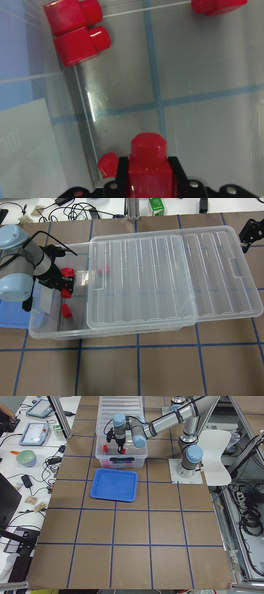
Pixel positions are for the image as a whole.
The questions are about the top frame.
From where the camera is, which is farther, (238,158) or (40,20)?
(238,158)

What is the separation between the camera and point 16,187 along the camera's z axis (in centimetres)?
12.1

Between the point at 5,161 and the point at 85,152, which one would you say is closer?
the point at 5,161

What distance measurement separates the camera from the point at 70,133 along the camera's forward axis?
23.3 cm

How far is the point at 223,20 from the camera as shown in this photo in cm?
25.4

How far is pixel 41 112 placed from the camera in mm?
175

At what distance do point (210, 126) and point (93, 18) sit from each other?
210mm

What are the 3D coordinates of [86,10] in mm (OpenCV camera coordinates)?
(-50, -95, 205)

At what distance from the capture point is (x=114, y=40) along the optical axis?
24.1 cm

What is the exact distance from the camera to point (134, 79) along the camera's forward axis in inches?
9.91

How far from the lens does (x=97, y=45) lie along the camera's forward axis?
0.214 metres

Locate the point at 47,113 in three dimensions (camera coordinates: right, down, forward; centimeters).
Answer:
(-8.4, 1.4, 18.6)

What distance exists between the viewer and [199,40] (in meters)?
0.253

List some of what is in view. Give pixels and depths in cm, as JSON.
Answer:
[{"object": "held block", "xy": [148, 165], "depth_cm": 13.4}]

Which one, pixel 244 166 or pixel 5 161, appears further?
pixel 244 166

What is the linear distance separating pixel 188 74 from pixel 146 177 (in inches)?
6.64

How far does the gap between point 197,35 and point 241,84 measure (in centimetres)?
9.4

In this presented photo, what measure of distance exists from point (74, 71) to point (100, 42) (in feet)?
0.176
